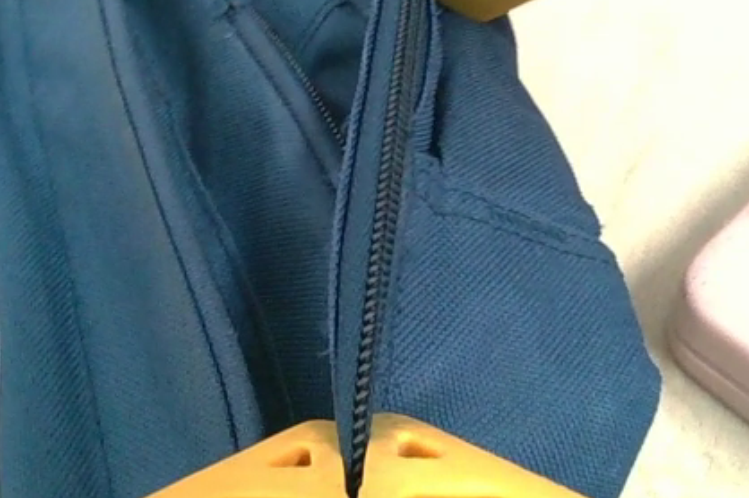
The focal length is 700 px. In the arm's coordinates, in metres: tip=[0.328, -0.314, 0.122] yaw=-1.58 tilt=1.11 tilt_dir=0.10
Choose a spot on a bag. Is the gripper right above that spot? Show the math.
Bag: at (205, 190)
Going straight down, the gripper lands at: (349, 449)
Error right in the picture ≈ -0.040 m
Error up in the picture ≈ 0.068 m
Picture right, in the arm's axes = (cos(yaw), sin(yaw)) = (cos(-1.58), sin(-1.58)) = (-0.009, -1.000)
Picture up, in the arm's axes = (-sin(yaw), cos(yaw)) = (1.000, -0.009)
Move = error right * picture right + error up * picture up = -0.040 * (-0.009, -1.000) + 0.068 * (1.000, -0.009) = (0.068, 0.039) m
New position = tip + move = (0.328, -0.314) + (0.068, 0.039) = (0.396, -0.275) m
Distance to move = sqrt(0.068^2 + 0.039^2) = 0.078 m
Lined up (within 0.02 m)? 0.078 >= 0.02, so no
